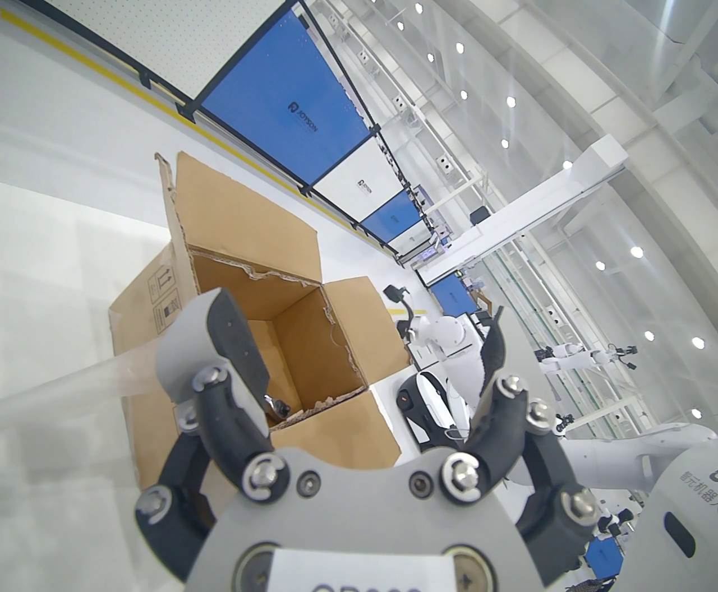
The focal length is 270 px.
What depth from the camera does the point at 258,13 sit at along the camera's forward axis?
1589 millimetres

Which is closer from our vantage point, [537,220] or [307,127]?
[307,127]

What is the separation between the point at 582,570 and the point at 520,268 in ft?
23.178

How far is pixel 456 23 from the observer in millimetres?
6826

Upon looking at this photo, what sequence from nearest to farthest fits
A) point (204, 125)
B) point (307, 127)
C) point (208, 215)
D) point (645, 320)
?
point (208, 215), point (204, 125), point (307, 127), point (645, 320)

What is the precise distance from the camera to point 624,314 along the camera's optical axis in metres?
7.010

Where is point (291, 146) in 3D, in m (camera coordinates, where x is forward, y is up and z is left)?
(2.618, 1.492, 0.736)

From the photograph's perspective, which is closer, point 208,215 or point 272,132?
point 208,215

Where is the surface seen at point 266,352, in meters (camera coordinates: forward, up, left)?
(0.547, -0.116, 0.205)

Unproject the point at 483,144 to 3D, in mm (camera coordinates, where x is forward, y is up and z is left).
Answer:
(7355, 4250, -3284)

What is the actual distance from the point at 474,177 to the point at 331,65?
636.7 centimetres

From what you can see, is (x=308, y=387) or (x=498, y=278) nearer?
(x=308, y=387)

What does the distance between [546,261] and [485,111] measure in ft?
15.231

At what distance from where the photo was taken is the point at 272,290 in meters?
0.483

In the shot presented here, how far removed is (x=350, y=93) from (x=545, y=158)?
22.295ft

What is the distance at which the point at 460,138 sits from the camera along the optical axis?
7562 millimetres

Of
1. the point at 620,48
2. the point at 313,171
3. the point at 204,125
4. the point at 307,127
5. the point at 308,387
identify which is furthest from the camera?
the point at 620,48

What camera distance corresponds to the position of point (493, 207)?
24.956ft

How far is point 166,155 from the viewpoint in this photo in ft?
5.098

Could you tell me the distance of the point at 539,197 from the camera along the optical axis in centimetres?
667.5

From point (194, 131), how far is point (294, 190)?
4.108 ft

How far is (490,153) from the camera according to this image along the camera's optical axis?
7.328 metres

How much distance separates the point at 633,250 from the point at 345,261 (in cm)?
774.2
